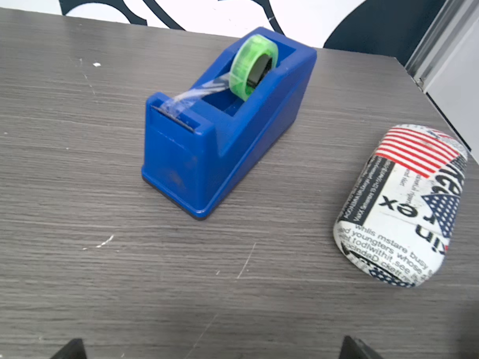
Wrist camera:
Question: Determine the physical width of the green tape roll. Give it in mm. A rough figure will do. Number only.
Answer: 25

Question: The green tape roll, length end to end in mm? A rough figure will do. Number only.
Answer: 45

